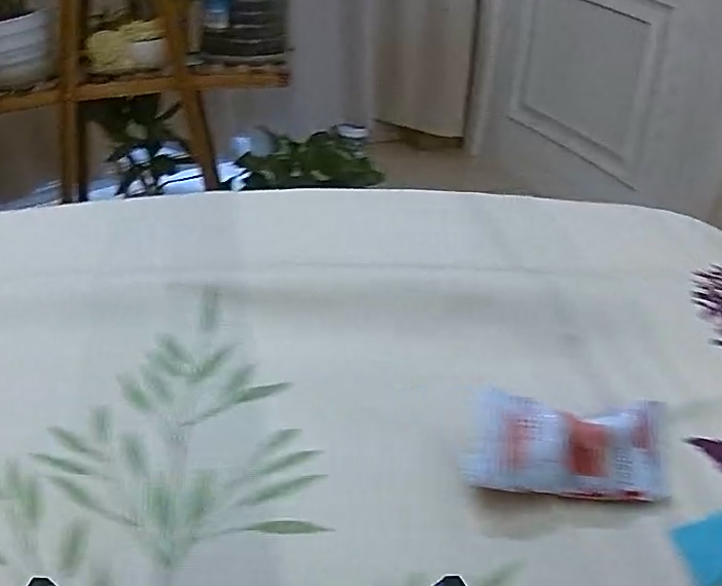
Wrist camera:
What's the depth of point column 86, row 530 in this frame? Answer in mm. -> roughly 153 mm
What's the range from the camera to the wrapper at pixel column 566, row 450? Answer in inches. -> roughly 6.9 in
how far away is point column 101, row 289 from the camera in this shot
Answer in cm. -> roughly 24.8 cm
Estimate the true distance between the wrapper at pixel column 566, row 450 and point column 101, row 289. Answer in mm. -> roughly 188 mm
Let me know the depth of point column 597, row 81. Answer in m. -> roughly 1.644 m
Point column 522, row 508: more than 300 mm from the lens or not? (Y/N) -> N
